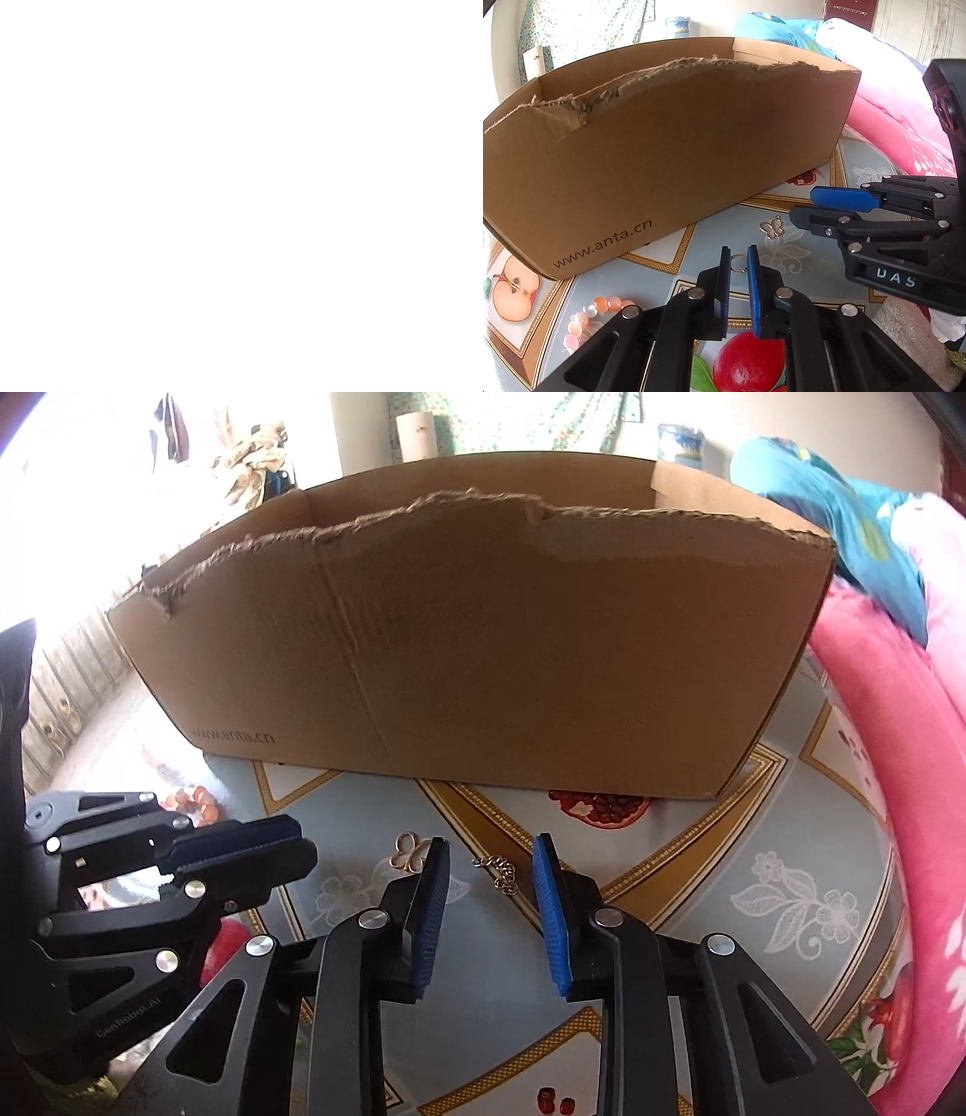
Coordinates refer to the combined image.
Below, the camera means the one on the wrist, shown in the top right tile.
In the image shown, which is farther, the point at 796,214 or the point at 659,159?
the point at 796,214

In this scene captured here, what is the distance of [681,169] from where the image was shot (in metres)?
0.111

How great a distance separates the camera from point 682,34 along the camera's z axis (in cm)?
145.9

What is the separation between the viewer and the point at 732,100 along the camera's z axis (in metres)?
0.098

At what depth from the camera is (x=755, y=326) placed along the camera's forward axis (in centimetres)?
6.8

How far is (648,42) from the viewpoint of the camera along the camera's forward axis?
0.682 ft

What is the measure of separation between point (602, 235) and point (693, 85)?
9.6 cm

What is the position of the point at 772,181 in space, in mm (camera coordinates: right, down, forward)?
(42, -12, 178)

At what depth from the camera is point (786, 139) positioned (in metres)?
0.146

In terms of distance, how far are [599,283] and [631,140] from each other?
99mm

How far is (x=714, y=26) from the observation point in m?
1.653

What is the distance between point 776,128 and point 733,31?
58.4cm

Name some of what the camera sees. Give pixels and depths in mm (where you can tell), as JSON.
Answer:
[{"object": "fruit-print tablecloth", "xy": [855, 165], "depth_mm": 214}, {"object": "small gold ring", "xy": [738, 263]}]

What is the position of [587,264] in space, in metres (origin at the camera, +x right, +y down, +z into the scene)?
(-0.094, 0.045, 0.114)

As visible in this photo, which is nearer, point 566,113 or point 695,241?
point 566,113

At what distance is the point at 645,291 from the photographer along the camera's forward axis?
0.116 meters

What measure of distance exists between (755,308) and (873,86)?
1.710ft

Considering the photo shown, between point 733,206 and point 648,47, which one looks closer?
point 733,206
